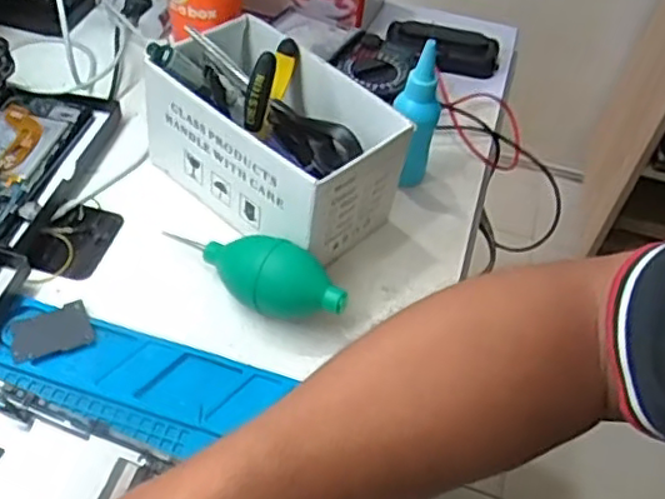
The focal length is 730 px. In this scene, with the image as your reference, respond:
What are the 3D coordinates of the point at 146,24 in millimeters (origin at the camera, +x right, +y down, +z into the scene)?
(-183, -222, 696)

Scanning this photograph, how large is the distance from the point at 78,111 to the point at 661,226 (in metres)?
1.134

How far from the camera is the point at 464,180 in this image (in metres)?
0.595

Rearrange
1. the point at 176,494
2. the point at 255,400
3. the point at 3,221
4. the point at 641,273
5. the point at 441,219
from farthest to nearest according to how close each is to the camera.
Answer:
the point at 441,219 → the point at 3,221 → the point at 255,400 → the point at 641,273 → the point at 176,494

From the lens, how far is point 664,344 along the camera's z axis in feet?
1.046

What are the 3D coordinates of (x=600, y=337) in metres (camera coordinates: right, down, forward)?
(0.126, 0.041, 0.357)

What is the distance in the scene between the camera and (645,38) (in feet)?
3.900

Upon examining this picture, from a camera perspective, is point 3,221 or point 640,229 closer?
point 3,221

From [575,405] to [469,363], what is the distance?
0.221ft

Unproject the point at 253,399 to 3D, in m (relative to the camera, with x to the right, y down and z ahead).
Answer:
(-0.048, 0.090, 0.439)

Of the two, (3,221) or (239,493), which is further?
(3,221)

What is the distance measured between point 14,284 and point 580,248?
114.2cm

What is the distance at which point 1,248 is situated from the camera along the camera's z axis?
0.474 meters

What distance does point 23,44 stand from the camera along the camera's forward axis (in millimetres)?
686

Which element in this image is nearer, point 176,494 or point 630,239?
point 176,494

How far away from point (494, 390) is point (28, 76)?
1.815 ft

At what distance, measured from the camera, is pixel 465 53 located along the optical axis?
0.685m

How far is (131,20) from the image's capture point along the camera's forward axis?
72.0 cm

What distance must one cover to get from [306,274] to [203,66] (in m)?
0.187

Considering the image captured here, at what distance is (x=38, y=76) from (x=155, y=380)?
38.2 centimetres

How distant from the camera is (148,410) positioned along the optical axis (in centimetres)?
42.8

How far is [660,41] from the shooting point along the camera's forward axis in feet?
3.716

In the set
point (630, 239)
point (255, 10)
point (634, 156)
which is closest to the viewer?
point (255, 10)
